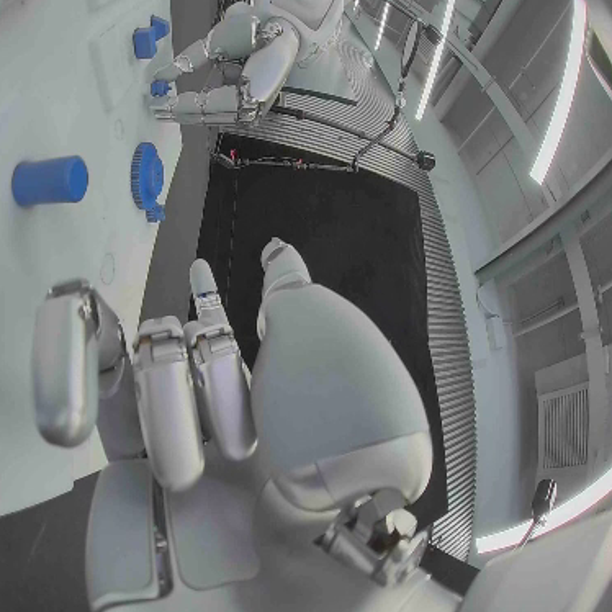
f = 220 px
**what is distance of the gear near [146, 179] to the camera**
It's about 17.5 cm away.

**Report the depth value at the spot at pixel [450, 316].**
147.5 cm, roughly.

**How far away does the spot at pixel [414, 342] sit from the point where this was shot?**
That's 124.7 cm.

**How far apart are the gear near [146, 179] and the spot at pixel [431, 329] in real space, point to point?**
156.8 cm or so.

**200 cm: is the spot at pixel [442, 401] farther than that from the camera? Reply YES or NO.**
NO

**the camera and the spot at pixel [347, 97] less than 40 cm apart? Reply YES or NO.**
NO

